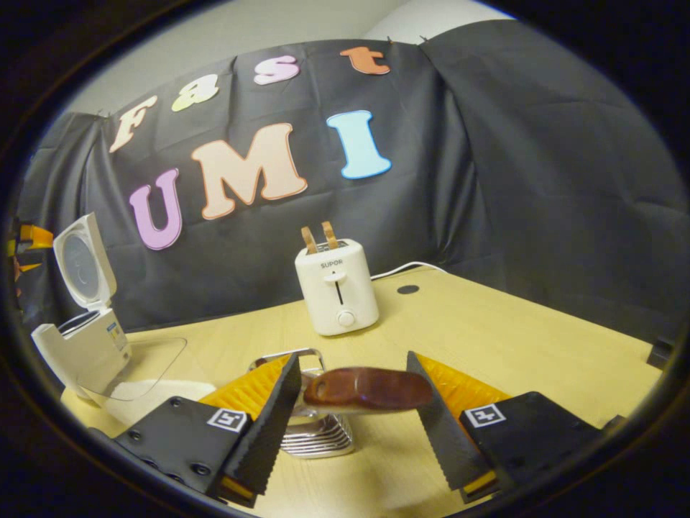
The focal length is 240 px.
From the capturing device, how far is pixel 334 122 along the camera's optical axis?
24.90 inches

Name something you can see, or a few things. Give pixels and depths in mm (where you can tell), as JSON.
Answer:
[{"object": "chopstick holder", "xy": [318, 432], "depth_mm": 113}, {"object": "toaster", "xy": [336, 285], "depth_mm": 336}, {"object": "rice cooker", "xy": [83, 345]}, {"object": "table", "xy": [504, 338], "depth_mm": 240}, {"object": "wooden spoon", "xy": [366, 389]}]

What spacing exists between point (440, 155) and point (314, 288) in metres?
0.650

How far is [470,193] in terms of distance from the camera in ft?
2.174

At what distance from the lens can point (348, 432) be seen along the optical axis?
5.08 inches

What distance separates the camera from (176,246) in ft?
2.039

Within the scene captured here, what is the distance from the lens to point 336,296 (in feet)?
1.117

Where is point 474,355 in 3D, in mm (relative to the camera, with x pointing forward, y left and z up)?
(230, -161, -137)

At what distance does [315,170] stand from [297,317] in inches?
18.90

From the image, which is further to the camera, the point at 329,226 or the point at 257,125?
the point at 257,125

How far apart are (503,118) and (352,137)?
537 millimetres

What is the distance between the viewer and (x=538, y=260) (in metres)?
0.545

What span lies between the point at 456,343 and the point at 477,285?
0.731ft

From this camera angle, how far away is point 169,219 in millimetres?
602

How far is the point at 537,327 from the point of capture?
0.228 m

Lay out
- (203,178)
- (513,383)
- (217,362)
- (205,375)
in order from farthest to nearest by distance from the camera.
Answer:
(203,178) → (217,362) → (205,375) → (513,383)

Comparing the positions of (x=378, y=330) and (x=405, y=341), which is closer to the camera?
(x=405, y=341)

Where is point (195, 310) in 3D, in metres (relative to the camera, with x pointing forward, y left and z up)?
(0.659, 0.527, -0.199)
